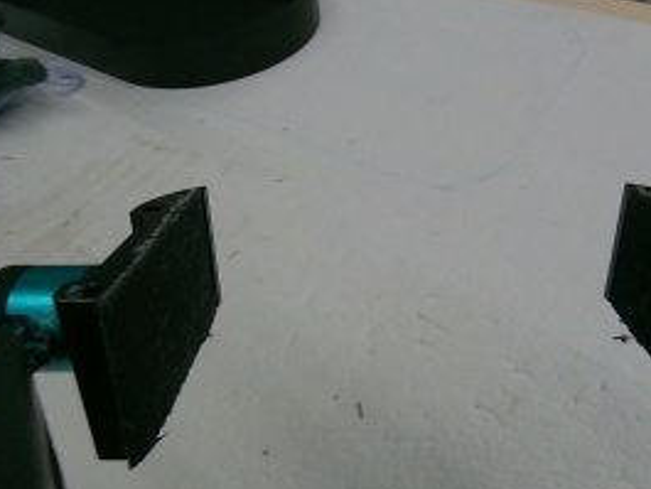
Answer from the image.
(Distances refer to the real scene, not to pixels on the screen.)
Query: Find the distance between point <320, 372> and point <234, 215>. A rough figure will do. Spell it out.
Result: four inches
Query: Give me the range from the camera to point <313, 222>. A rough figure will do. Spell it out.
Result: nine inches
Query: So how far away from us is point <310, 377> in this picture? A rough figure will do. Spell it out.
Result: seven inches
Query: From where this photo was taken, how far away is point <89, 207>? A rough figure will do. Spell it out.
Result: ten inches
Query: Depth of point <470, 460> from the viewer? A rough figure will do. Spell it out.
Result: six inches
